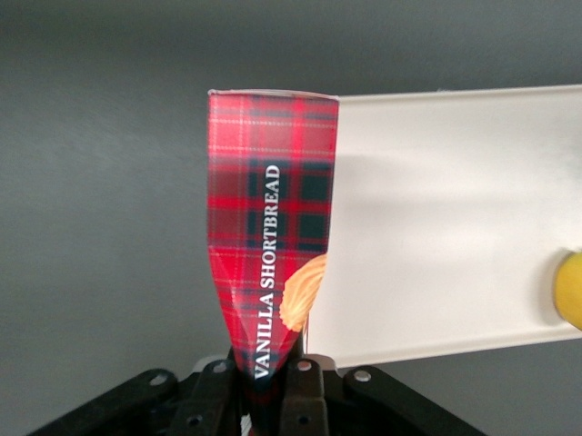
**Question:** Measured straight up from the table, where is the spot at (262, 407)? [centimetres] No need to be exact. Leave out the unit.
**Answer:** 23

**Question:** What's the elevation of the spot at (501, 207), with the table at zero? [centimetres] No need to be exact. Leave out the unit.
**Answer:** 0

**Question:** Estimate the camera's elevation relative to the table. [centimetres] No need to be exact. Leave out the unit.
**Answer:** 34

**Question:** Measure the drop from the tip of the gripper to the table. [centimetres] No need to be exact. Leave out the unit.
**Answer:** 19

